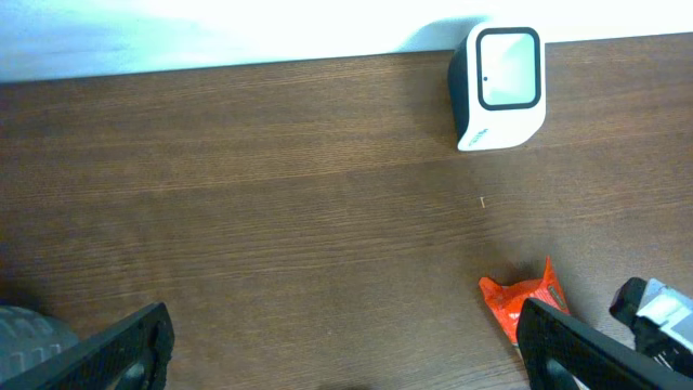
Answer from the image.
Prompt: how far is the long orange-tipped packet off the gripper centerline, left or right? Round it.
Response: right: 17 cm

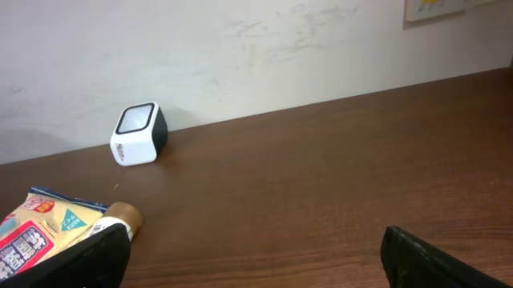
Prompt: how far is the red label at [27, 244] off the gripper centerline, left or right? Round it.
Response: left: 25 cm

